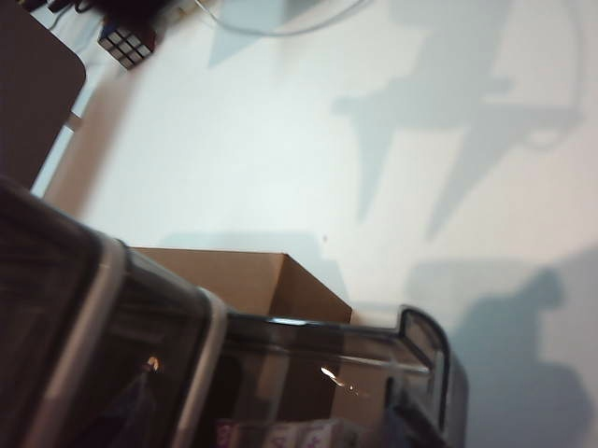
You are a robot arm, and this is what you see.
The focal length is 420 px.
The cardboard box located at column 264, row 284 is positioned to the gripper's left.
Seen from the camera, the cardboard box located at column 264, row 284 lies at a depth of 228 mm.
